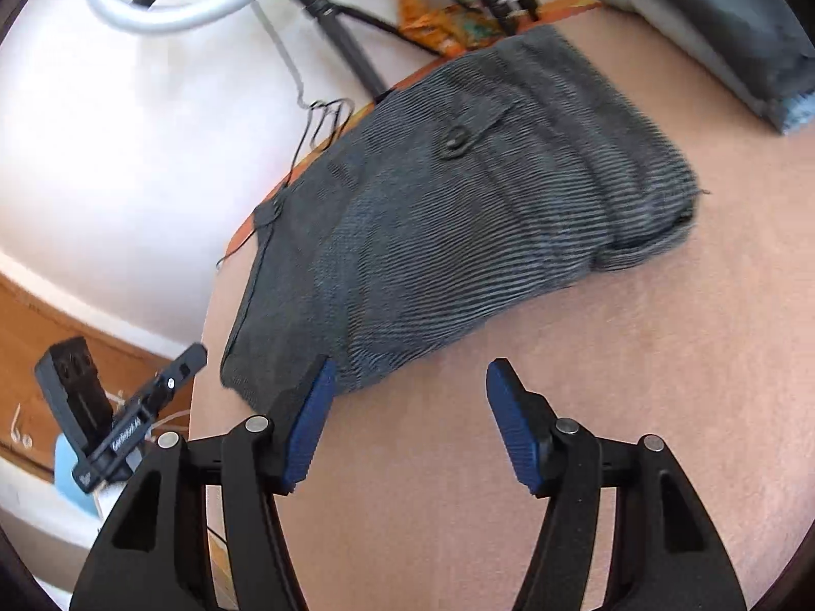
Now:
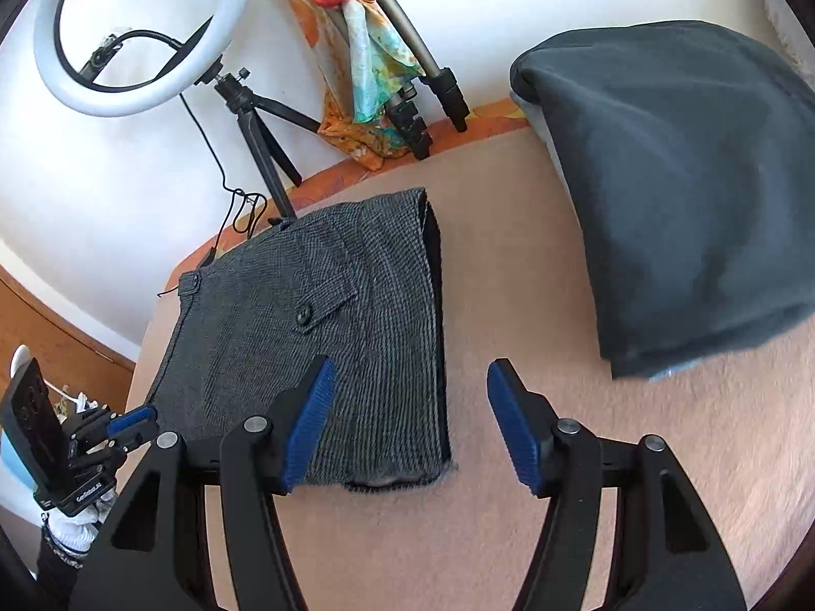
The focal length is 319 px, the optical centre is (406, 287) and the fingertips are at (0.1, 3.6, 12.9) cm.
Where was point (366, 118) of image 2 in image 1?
out of view
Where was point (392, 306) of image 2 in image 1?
[568, 95]
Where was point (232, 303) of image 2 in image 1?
[341, 186]
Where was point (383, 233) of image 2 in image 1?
[529, 50]
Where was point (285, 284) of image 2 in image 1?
[416, 135]
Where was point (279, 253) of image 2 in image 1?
[401, 112]
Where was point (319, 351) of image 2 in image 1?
[484, 164]
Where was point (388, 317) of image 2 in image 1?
[568, 103]
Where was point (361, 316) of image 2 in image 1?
[533, 115]
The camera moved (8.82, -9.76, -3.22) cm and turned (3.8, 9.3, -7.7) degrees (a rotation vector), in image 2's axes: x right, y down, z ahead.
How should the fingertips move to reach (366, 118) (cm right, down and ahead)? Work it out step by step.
Match in image 1: out of view, so can't triangulate
Depth by eye ~ 23.3 cm
Right of the camera ~ -3.3 cm
Down from the camera ~ -13.8 cm
Offset = (right, down, depth) - fingertips = (-3.3, -13.8, 23.3) - (0.1, 3.6, 12.9) = (-3.4, -17.4, 10.4) cm
If I closed now, would that point be between the fingertips? no
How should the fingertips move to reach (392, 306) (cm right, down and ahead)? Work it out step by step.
Match in image 1: (568, 95)
Lens distortion: too large to triangulate
Depth by eye ~ 18.7 cm
Right of the camera = (x - centre x) * depth / focal length = (392 - 406) * 18.7 / 319 = -0.8 cm
Down from the camera = (y - centre y) * depth / focal length = (306 - 287) * 18.7 / 319 = 1.1 cm
Offset = (right, down, depth) - fingertips = (-0.8, 1.1, 18.7) - (0.1, 3.6, 12.9) = (-0.9, -2.5, 5.8) cm
If I closed now, would that point be between the fingertips? no
